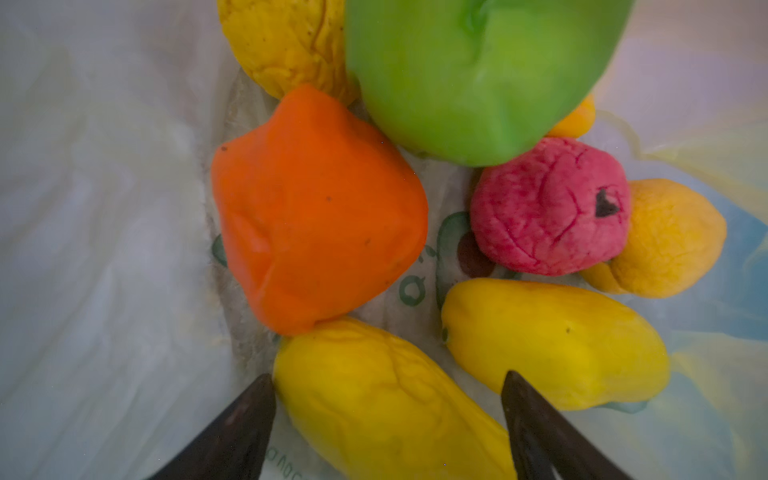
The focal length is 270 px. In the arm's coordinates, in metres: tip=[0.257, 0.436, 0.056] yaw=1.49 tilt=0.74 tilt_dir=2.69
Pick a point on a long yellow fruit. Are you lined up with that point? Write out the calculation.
Long yellow fruit: at (374, 419)
Spot straight below the gripper: (383, 387)
Offset right in the picture ≈ -0.005 m
Offset up in the picture ≈ -0.006 m
Picture right, in the arm's axes = (cos(yaw), sin(yaw)) = (cos(1.49), sin(1.49)) = (0.081, 0.997)
Picture up, in the arm's axes = (-sin(yaw), cos(yaw)) = (-0.997, 0.081)
Move = offset right · picture right + offset up · picture up = -0.005 · (0.081, 0.997) + (-0.006) · (-0.997, 0.081) = (0.006, -0.005) m
Goal = tip + move = (0.257, 0.436) + (0.006, -0.005) = (0.263, 0.431) m
Length of the move = √(0.006² + (-0.005)²) = 0.008 m
Lined up (within 0.02 m)? 0.008 < 0.02, so yes
